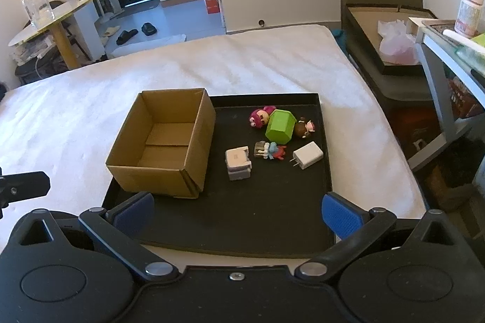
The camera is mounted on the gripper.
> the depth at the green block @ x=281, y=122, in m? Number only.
0.504
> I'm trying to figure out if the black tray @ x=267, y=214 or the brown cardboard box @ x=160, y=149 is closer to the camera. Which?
black tray
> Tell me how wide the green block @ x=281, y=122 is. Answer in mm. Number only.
50
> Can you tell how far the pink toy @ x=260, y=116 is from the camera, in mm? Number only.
540
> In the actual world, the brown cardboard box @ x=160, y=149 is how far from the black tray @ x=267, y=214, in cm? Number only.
27.2
